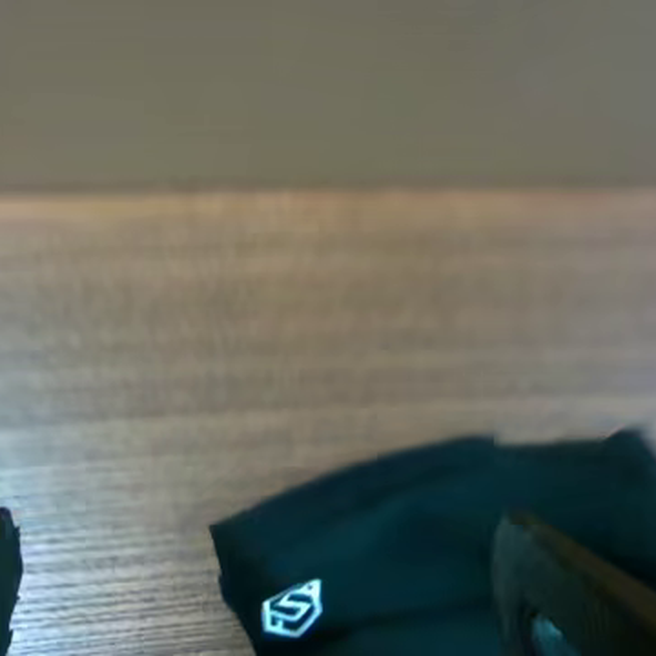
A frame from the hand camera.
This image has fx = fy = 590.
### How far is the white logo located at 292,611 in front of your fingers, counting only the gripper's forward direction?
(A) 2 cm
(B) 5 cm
B

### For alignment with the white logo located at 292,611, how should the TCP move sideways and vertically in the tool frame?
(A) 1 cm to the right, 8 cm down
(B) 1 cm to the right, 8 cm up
A

